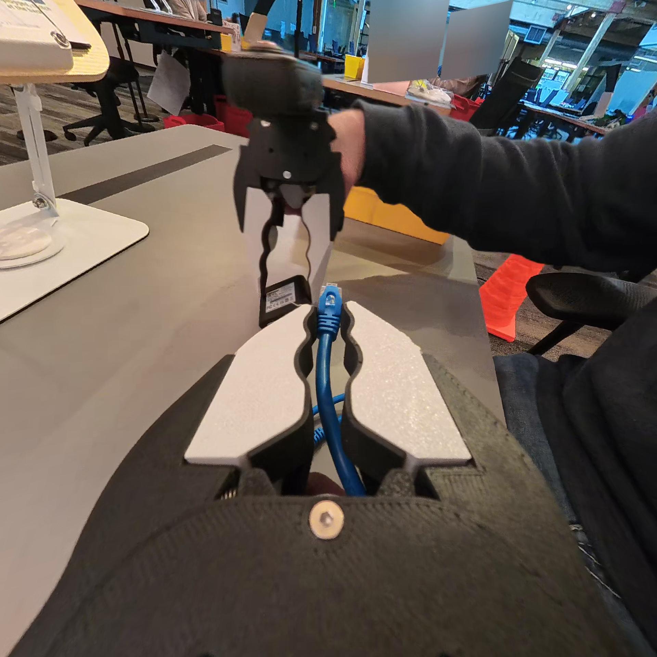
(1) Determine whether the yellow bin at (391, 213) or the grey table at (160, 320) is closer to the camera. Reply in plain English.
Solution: The grey table is in front.
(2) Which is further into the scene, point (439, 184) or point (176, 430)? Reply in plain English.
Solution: Point (439, 184).
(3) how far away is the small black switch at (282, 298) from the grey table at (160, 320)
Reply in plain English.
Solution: Looks like 12.2 cm.
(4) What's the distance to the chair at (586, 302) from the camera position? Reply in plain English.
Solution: Close to 29.4 cm.
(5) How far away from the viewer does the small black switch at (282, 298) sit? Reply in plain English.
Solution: Maybe 27.3 cm.
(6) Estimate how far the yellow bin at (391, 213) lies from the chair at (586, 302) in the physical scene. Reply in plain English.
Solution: Somewhere around 29.1 cm.
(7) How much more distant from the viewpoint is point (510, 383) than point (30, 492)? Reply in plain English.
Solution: Point (510, 383) is 14.9 cm farther back.
